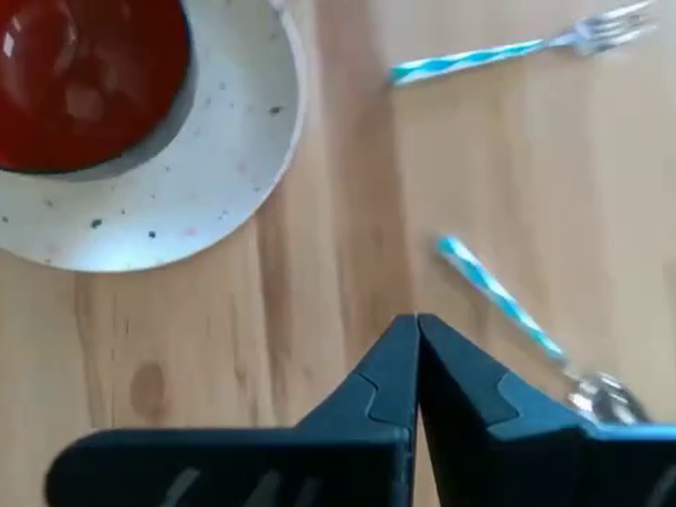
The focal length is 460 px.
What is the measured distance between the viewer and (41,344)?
258 millimetres

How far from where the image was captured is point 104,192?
0.870ft

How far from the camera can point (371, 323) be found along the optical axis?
27.3cm

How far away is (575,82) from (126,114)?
0.916 ft

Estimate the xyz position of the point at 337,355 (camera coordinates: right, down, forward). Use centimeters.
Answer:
(0.0, 6.0, 27.0)

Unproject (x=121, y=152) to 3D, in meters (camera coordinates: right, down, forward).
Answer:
(-0.117, -0.055, 0.261)

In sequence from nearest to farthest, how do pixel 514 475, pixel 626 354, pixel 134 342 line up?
1. pixel 514 475
2. pixel 134 342
3. pixel 626 354

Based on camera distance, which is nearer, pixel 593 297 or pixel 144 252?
pixel 144 252

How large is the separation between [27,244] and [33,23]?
0.120m

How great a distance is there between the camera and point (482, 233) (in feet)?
0.924

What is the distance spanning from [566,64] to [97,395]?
1.148 ft

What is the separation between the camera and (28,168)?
24.4 cm

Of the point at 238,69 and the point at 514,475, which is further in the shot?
the point at 238,69

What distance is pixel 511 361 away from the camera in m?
0.279

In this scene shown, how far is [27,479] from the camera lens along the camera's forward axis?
253 mm

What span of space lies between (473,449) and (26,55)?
0.995ft

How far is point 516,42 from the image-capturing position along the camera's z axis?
0.291m

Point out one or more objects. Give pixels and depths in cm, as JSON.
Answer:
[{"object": "fork", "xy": [524, 51], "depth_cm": 28.9}, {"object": "spoon", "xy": [517, 323], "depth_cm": 27.4}]
